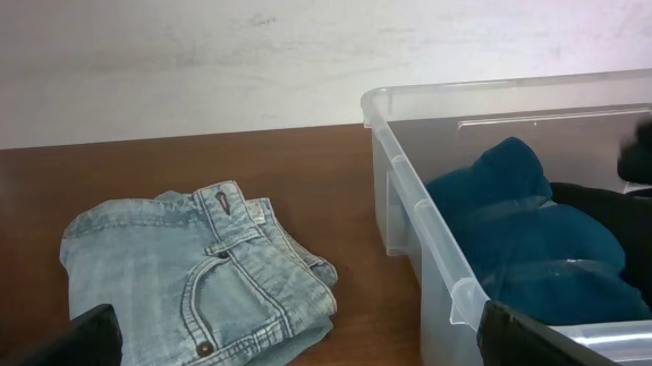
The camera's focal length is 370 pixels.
If this image were displayed normally, would the part of the black garment at column 631, row 214 show up on the left or right half? Answer: Right.
If the teal garment at column 544, row 255 slid sideways at a constant speed, which way, right or left, would get it out of the photo sooner? Answer: Right.
